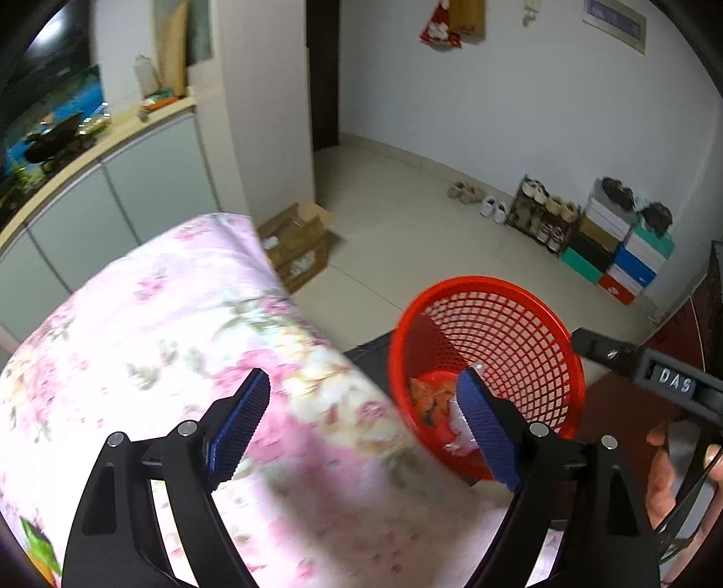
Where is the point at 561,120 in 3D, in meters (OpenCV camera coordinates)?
(1.125, -1.003, 0.998)

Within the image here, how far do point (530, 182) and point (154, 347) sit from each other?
1.746 meters

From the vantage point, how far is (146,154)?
64.6cm

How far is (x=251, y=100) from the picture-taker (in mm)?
631

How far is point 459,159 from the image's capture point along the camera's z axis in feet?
5.399

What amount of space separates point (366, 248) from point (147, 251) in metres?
1.072

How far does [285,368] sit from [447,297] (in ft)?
0.578

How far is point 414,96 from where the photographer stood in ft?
4.915

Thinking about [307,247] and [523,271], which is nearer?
[307,247]

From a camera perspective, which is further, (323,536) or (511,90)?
(511,90)

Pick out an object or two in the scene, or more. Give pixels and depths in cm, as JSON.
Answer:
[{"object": "flowered pink quilt", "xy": [158, 317], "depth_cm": 21.5}]

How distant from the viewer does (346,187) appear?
1631 millimetres

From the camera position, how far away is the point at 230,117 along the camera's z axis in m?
0.623

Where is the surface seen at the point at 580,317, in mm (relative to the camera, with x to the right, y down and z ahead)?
(1098, 82, 1071)

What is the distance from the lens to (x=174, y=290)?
237 millimetres

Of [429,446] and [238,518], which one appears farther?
[429,446]

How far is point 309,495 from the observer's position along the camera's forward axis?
141 mm

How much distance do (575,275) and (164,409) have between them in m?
1.780
